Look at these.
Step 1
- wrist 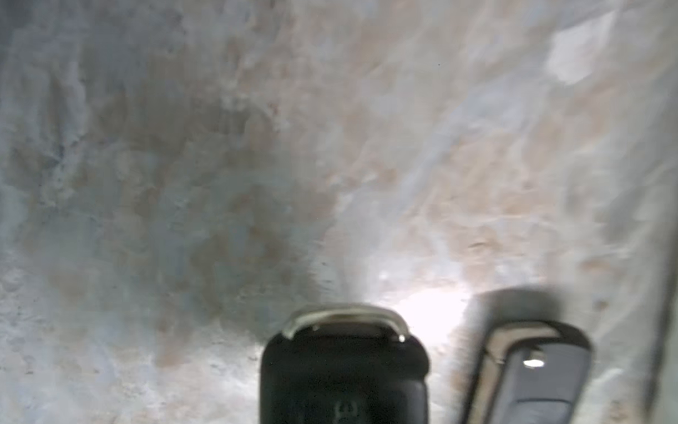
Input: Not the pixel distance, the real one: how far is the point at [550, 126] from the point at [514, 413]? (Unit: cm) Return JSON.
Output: {"answer_cm": 8}
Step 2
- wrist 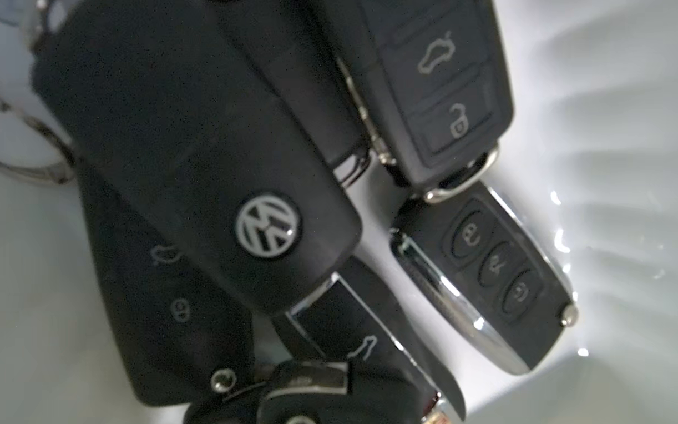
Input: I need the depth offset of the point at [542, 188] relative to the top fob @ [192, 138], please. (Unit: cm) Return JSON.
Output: {"answer_cm": 5}
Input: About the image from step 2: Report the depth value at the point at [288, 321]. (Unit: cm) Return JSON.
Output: {"answer_cm": 9}
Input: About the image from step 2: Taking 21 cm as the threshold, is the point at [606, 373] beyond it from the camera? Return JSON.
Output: {"answer": false}
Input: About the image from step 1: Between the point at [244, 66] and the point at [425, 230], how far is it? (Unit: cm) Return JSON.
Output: {"answer_cm": 6}
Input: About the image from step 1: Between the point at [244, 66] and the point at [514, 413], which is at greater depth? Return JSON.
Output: {"answer": "point at [514, 413]"}
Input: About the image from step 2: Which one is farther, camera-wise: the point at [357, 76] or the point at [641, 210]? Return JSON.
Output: {"answer": "point at [641, 210]"}
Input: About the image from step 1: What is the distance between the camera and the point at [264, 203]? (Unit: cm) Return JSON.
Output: {"answer_cm": 10}
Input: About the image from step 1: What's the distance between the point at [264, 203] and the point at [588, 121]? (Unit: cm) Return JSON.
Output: {"answer_cm": 9}
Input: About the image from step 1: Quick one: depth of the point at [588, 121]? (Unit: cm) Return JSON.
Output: {"answer_cm": 10}
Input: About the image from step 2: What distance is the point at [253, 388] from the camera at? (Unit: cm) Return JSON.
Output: {"answer_cm": 10}
